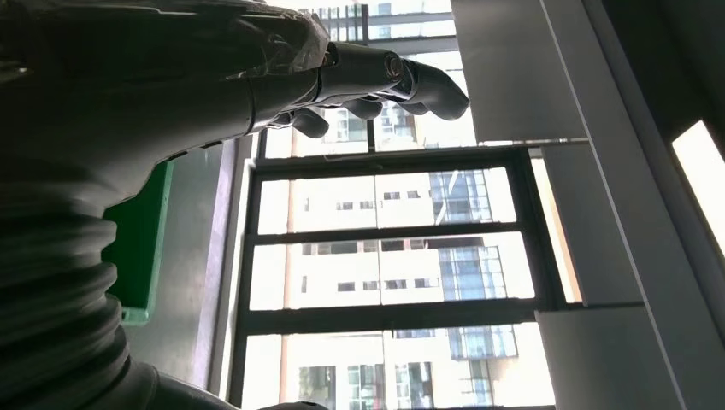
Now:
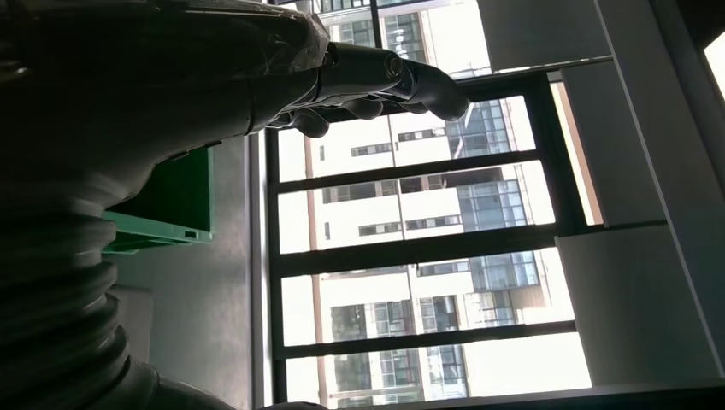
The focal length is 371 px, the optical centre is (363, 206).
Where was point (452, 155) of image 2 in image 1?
[435, 219]
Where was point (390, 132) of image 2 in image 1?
[375, 192]
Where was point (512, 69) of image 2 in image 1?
[496, 142]
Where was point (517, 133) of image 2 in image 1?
[498, 202]
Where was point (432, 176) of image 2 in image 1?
[414, 240]
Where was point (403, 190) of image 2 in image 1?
[385, 250]
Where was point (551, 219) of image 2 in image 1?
[531, 293]
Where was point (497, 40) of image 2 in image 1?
[483, 113]
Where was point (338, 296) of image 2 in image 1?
[308, 356]
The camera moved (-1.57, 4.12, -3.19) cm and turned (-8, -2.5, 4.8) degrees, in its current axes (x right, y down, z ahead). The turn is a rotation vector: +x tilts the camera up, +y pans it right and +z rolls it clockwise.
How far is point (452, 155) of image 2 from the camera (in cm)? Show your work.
Match in image 1: (435, 219)
Lens distortion: small
Corrected for the turn = (435, 219) rotated by (8, 2.5, -4.8) degrees = (451, 160)
Shift in y = 160 - 155 = 5 px, too small to triangulate
Estimated depth ~ 285.1 cm
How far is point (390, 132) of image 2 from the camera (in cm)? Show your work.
Match in image 1: (375, 192)
Lens distortion: small
Corrected for the turn = (375, 192) rotated by (8, 2.5, -4.8) degrees = (388, 138)
Shift in y = 138 - 132 = 6 px, too small to triangulate
Estimated depth ~ 295.6 cm
